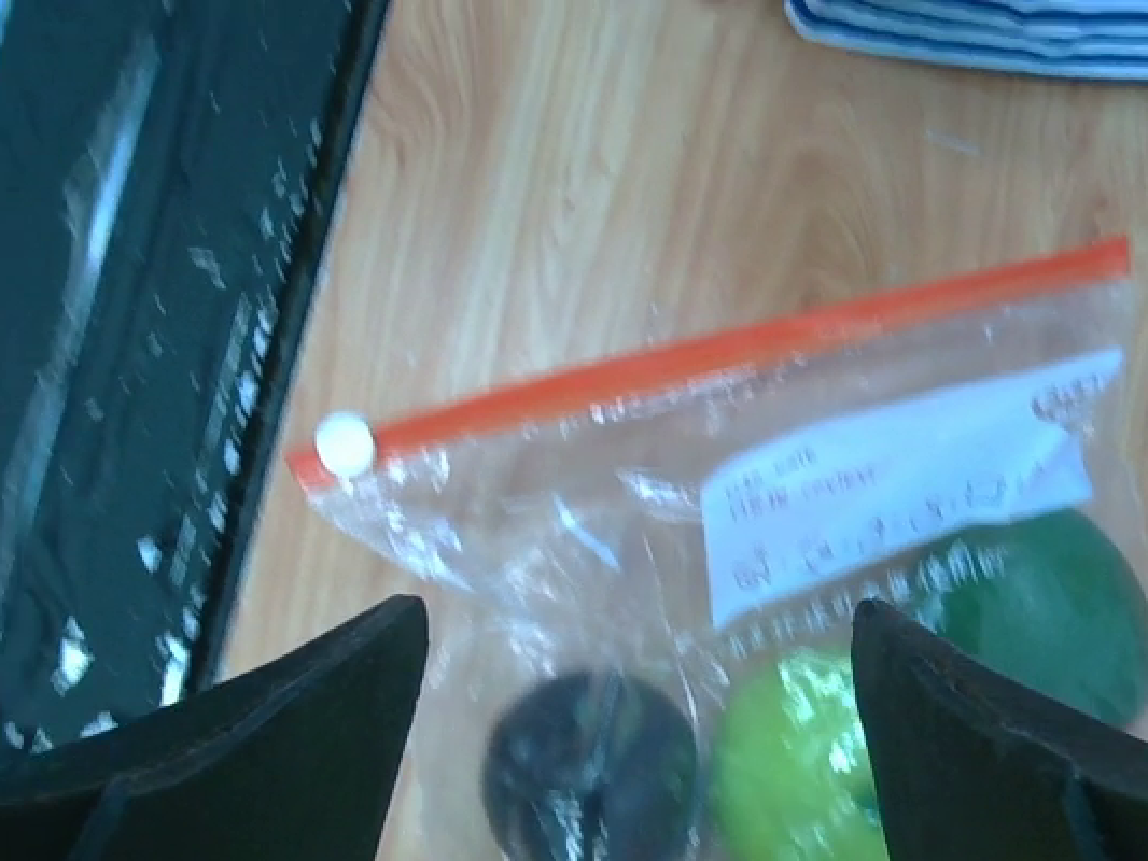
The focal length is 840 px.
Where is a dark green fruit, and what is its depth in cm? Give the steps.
Pixel: (589, 769)
Edge pixels: (483, 786), (696, 786)
Size in the image = 696 - 483 = 213 px
Real size ≈ 5.9 cm
Distance from the camera = focal length × real size / size in the image = 840 × 5.9 / 213 = 23.3 cm
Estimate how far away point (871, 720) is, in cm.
13.6
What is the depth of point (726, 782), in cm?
22.5
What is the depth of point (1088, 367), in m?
0.250
